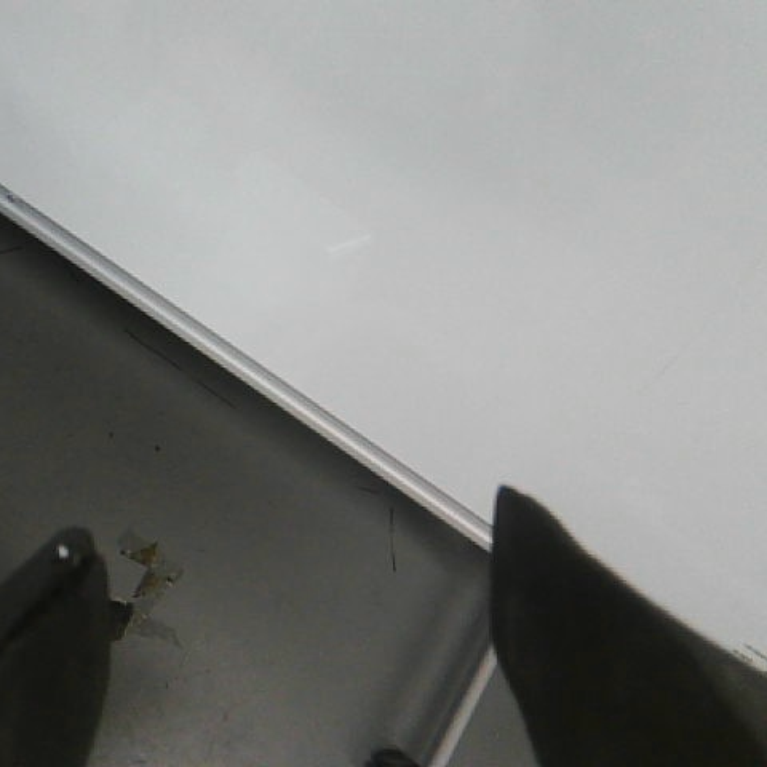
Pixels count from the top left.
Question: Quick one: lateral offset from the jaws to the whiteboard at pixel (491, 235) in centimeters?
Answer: Should be 9.2 cm to the right.

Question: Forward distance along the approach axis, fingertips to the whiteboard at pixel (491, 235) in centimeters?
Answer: That'd be 27.8 cm.

